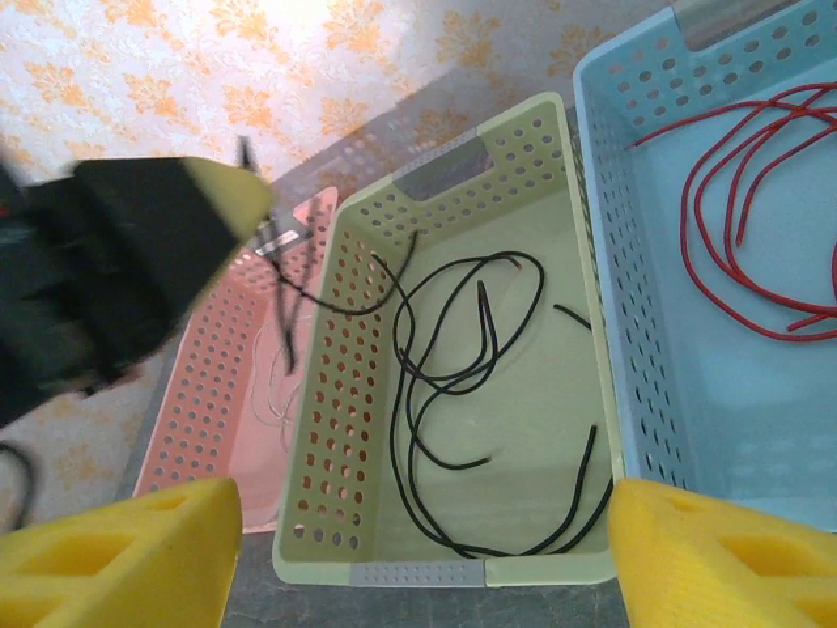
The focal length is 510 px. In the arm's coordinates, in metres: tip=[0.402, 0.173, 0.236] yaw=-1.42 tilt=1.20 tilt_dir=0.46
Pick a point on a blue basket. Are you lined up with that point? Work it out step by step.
Blue basket: at (727, 408)
Spot straight below the gripper: (719, 610)
Gap right in the picture: about 0.034 m
Gap up in the picture: about 0.088 m
Picture right, in the arm's axes = (cos(yaw), sin(yaw)) = (cos(-1.42), sin(-1.42)) = (0.150, -0.989)
Picture up, in the arm's axes = (-sin(yaw), cos(yaw)) = (0.989, 0.150)
Move = gap right * picture right + gap up * picture up = 0.034 * (0.150, -0.989) + 0.088 * (0.989, 0.150) = (0.092, -0.020) m
Target = tip + move = (0.402, 0.173) + (0.092, -0.020) = (0.494, 0.153) m
Length of the move = sqrt(0.092^2 + (-0.020)^2) = 0.094 m
Lined up (within 0.02 m)? 0.094 >= 0.02, so no
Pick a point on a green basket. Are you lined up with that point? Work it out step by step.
Green basket: at (347, 530)
Spot straight below the gripper: (719, 610)
Gap right in the picture: about -0.205 m
Gap up in the picture: about 0.058 m
Picture right, in the arm's axes = (cos(yaw), sin(yaw)) = (cos(-1.42), sin(-1.42)) = (0.150, -0.989)
Picture up, in the arm's axes = (-sin(yaw), cos(yaw)) = (0.989, 0.150)
Move = gap right * picture right + gap up * picture up = -0.205 * (0.150, -0.989) + 0.058 * (0.989, 0.150) = (0.027, 0.211) m
Target = tip + move = (0.402, 0.173) + (0.027, 0.211) = (0.429, 0.384) m
Length of the move = sqrt(0.027^2 + 0.211^2) = 0.213 m
Lined up (within 0.02 m)? 0.213 >= 0.02, so no
